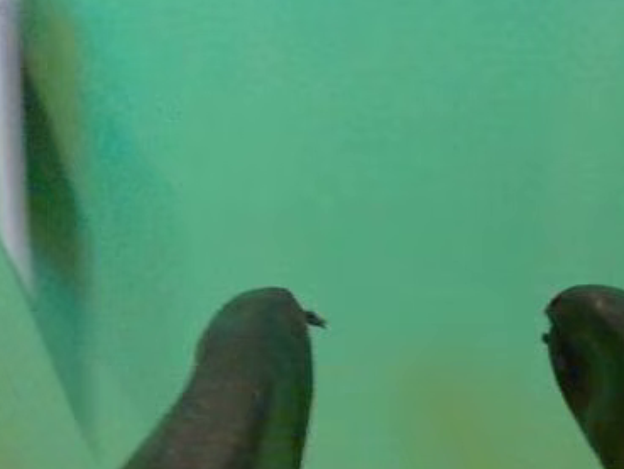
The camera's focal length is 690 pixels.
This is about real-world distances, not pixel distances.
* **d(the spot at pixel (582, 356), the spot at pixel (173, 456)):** 5.4 cm
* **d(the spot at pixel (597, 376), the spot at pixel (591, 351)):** 0.4 cm
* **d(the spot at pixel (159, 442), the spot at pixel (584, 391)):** 5.4 cm
